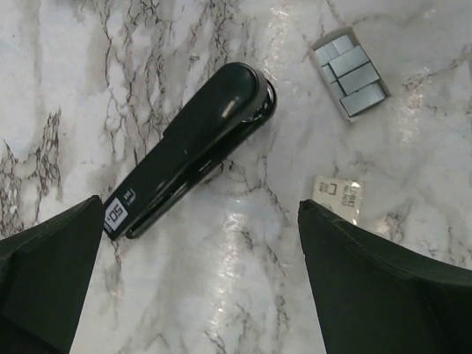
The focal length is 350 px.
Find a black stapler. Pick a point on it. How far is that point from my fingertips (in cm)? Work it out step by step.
Where the fingertips would meet: at (199, 209), depth ≈ 14.9 cm
Black stapler: at (194, 146), depth ≈ 19.8 cm
Forward = object depth - fingertip depth = 19.8 - 14.9 = 4.9 cm
Right of the fingertips ≈ -0.5 cm
Down from the fingertips ≈ -3.0 cm
Straight-line distance = √(forward² + right² + down²) = √(4.9² + (-0.5)² + (-3.0)²) = 5.8 cm
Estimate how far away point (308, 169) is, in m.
0.238
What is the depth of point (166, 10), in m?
0.261
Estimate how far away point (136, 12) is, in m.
0.266
